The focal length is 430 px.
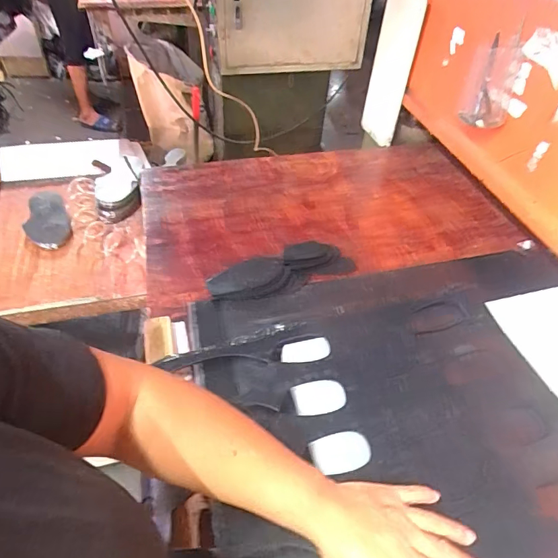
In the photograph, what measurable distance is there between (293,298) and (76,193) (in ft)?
2.525

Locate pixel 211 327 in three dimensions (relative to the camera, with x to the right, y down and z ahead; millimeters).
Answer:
(-97, 69, 615)

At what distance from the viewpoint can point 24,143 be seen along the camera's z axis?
2.474m

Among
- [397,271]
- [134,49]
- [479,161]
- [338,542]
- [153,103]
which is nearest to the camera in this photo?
[338,542]

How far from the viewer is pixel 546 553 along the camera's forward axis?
0.387m

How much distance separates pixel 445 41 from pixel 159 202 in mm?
650

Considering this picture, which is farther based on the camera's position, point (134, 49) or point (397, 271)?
point (134, 49)

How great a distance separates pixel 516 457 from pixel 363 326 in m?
0.216

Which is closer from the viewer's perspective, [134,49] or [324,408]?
[324,408]

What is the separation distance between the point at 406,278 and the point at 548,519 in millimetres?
349

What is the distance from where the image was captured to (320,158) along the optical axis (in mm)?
942

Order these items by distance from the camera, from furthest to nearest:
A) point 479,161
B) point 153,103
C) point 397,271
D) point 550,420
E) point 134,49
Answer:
point 153,103 > point 134,49 > point 479,161 > point 397,271 > point 550,420

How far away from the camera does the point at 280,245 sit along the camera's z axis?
28.50 inches

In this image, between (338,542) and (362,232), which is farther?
(362,232)

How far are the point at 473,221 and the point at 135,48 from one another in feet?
6.616

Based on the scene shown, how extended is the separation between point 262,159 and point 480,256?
1.602 feet

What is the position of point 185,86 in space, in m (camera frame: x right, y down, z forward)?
(-0.473, -0.974, 2.166)

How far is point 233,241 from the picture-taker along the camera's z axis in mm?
729

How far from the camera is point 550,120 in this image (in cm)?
61.4

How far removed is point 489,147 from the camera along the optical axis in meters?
0.733

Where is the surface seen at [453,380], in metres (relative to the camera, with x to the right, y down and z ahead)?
(0.210, 0.122, 0.516)

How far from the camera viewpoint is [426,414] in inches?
19.09

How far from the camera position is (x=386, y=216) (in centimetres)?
81.2
